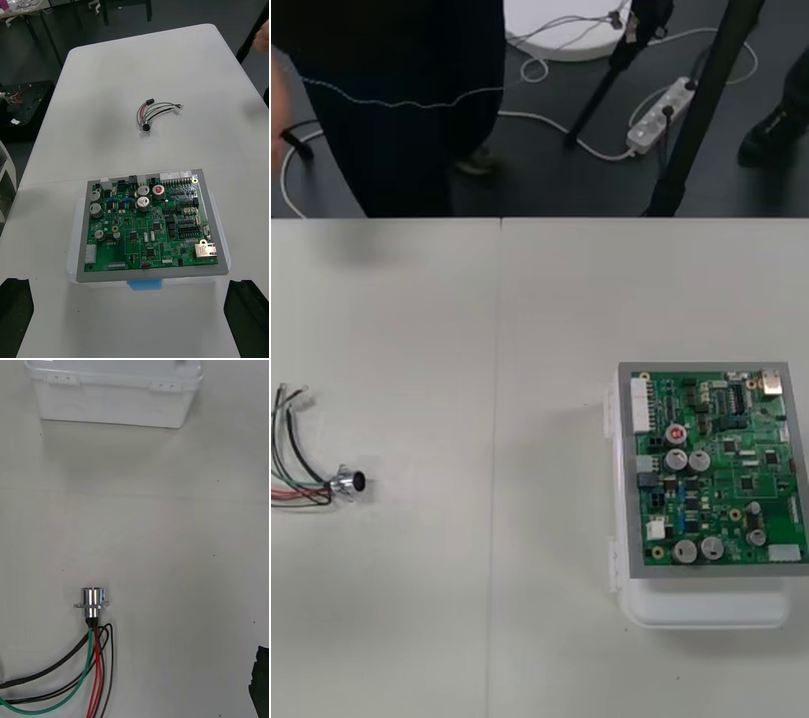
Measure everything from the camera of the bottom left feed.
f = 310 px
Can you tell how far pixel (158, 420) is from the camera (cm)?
49.9 cm.
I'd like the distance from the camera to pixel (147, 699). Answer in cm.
34.1 cm.
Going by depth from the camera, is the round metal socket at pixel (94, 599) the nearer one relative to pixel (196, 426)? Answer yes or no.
Yes.
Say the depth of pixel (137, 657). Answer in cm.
It's roughly 35.9 cm from the lens.
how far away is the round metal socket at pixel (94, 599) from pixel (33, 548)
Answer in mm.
Around 110 mm.
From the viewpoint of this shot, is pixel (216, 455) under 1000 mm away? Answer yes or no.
Yes.
